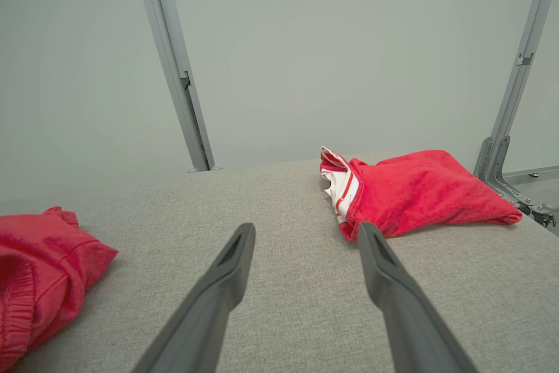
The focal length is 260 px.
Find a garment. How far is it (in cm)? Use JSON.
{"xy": [406, 193], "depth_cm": 27.8}
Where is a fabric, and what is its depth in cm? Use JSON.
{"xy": [40, 260], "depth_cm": 18.7}
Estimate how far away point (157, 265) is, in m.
0.241
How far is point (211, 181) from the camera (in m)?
0.407
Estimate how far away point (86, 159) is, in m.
0.725
